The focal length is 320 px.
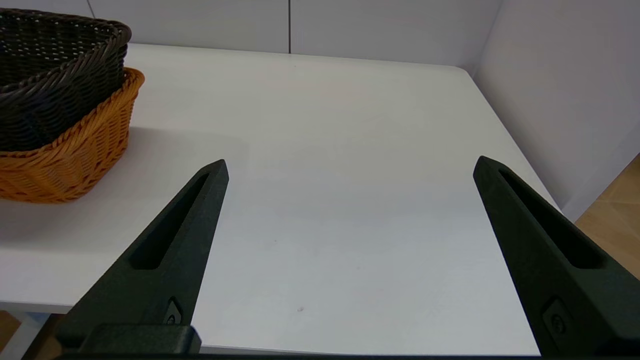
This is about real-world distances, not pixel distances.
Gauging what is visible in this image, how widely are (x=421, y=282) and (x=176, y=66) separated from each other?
1.918 feet

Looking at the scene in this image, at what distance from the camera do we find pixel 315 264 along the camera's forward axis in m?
0.304

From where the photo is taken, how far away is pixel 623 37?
0.348 m

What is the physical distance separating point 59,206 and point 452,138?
1.650ft

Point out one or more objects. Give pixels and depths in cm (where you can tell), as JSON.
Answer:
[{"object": "dark brown basket", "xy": [48, 75]}, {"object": "orange basket", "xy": [64, 159], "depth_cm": 30.6}]

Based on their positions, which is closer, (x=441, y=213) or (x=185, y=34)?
(x=441, y=213)

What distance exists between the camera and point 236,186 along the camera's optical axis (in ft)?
1.241

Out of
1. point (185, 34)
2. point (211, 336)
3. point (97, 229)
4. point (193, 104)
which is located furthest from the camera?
point (185, 34)

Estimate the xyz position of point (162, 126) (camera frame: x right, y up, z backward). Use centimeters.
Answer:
(-22.9, 8.0, -46.5)

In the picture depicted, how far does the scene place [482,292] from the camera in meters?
0.290

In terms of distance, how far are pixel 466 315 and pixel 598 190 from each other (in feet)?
0.828

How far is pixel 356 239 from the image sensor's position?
330 millimetres

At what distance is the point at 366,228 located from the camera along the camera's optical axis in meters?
0.341

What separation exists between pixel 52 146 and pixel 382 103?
448 mm

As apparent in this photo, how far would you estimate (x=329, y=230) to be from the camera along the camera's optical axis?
0.336 metres

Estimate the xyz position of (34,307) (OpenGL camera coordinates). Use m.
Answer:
(-0.236, -0.104, -0.265)

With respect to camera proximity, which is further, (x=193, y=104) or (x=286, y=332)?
(x=193, y=104)

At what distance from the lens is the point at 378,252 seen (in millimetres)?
318
